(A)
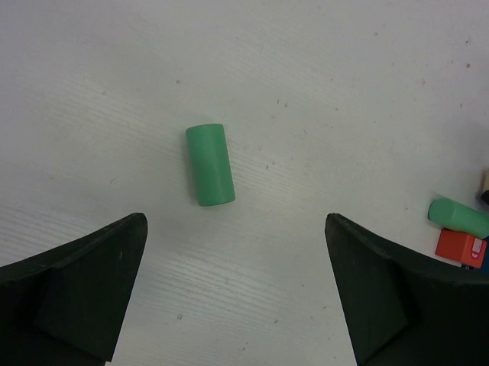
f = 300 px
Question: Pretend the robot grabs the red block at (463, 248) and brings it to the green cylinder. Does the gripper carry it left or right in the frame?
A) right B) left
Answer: B

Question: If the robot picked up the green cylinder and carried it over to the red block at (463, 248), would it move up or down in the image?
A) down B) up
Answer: A

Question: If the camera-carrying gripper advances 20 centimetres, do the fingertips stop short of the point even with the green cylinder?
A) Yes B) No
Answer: B

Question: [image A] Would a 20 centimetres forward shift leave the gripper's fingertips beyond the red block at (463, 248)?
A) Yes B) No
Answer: A

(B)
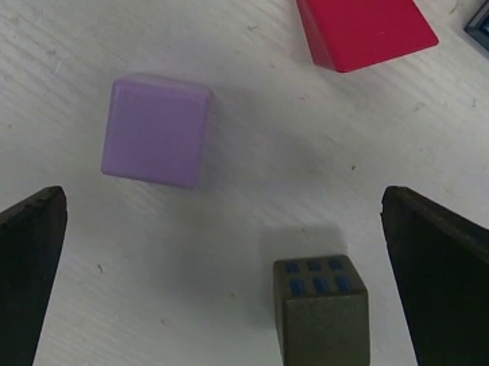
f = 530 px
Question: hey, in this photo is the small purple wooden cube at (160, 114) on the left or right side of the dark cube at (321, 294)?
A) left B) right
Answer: A

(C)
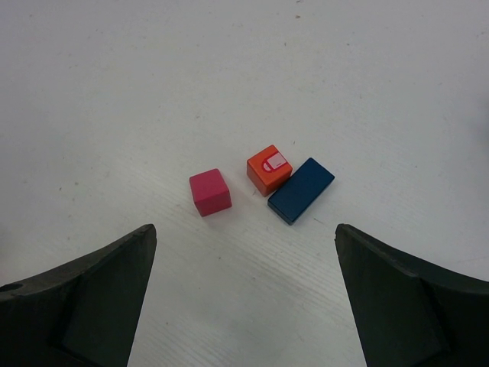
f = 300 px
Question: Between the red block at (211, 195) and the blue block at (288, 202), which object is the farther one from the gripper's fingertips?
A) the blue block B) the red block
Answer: A

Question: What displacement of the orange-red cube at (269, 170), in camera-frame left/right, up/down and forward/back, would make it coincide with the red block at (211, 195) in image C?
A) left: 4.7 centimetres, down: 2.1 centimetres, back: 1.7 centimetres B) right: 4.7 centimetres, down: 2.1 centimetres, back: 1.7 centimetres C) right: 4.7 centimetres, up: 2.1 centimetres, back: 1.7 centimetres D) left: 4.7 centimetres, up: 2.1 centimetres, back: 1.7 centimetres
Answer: A

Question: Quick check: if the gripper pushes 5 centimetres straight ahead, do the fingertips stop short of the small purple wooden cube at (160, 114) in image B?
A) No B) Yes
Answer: A

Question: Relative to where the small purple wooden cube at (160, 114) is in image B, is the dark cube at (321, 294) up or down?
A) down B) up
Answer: A

